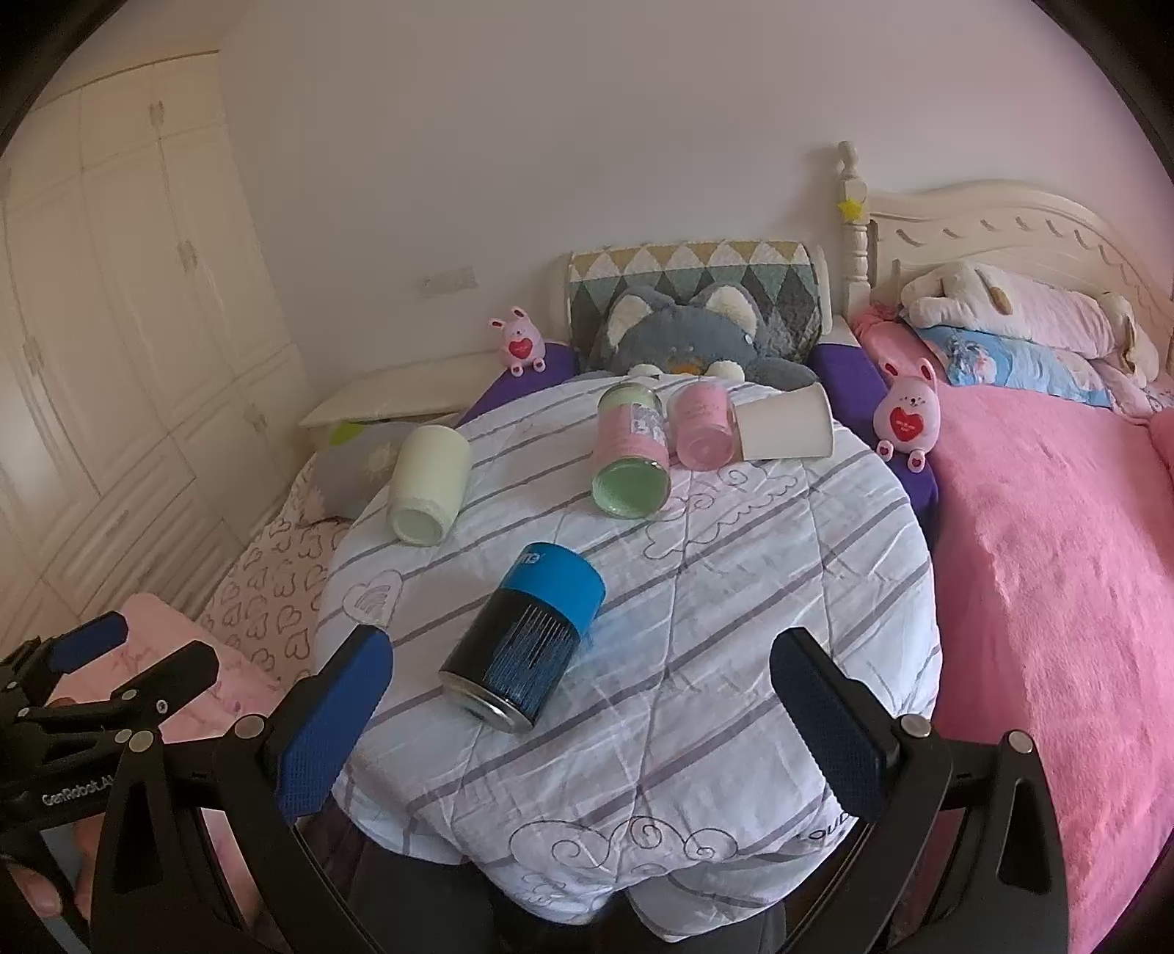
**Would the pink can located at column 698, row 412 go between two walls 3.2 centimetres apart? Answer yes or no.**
no

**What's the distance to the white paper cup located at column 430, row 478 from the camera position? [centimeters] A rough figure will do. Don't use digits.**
forty centimetres

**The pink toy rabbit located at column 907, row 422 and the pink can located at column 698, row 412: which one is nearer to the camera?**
the pink can

